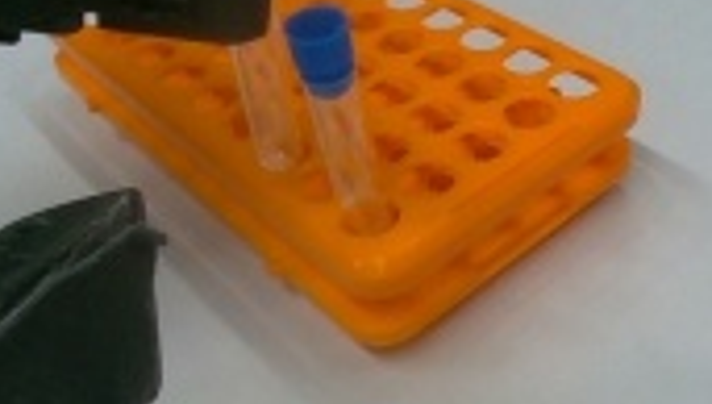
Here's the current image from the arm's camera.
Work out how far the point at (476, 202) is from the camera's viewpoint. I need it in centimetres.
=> Roughly 26.8 cm.
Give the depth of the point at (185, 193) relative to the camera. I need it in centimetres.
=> Roughly 36.8 cm.
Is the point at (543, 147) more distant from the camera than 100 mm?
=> Yes.
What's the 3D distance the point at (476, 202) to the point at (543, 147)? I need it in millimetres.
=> Roughly 30 mm.
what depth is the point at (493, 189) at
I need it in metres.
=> Roughly 0.271 m.
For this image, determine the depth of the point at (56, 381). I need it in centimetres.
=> Roughly 7.6 cm.
